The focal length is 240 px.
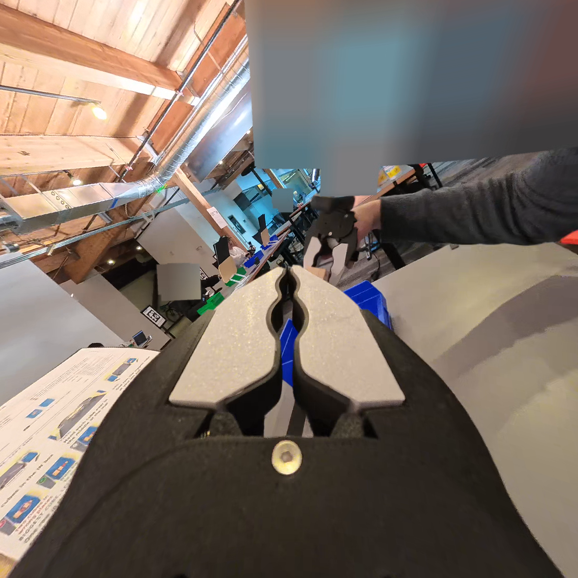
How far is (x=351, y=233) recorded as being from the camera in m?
0.442

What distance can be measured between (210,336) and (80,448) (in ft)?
1.373

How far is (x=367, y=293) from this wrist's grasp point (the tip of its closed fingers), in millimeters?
553

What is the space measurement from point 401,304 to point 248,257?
3.435 m

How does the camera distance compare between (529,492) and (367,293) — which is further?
(367,293)

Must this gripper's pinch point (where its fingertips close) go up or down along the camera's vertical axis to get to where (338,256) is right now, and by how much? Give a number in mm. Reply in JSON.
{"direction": "up", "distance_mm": 51}

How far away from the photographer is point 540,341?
36.1cm

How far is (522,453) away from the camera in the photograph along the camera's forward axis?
0.930ft

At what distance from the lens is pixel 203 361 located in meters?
0.073

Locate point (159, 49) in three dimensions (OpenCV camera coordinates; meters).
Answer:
(-1.589, -2.940, 2.973)

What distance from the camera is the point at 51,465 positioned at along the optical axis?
1.044ft

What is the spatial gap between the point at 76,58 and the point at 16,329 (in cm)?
341.4

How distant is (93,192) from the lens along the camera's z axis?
325.5cm

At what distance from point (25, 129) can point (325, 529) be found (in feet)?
14.133

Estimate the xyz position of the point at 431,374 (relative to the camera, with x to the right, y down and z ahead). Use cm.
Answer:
(4.1, 2.5, 7.0)

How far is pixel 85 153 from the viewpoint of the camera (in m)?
3.175

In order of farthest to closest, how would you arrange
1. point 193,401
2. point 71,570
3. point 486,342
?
point 486,342, point 193,401, point 71,570

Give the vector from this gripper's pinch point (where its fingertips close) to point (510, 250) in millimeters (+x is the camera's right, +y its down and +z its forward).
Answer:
(497, -76, 401)

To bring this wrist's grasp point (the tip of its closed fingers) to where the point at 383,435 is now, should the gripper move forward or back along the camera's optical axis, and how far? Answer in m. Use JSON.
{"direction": "back", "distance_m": 0.087}

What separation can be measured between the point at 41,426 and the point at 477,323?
74.6cm

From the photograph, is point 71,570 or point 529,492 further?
point 529,492

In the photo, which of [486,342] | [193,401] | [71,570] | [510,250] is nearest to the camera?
[71,570]

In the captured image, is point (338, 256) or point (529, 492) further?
point (338, 256)

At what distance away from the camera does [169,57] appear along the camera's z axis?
318.3 centimetres

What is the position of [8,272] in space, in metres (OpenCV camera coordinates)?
(-4.080, -0.239, 3.532)

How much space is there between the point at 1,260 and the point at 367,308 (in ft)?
16.742

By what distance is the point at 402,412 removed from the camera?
0.200 ft
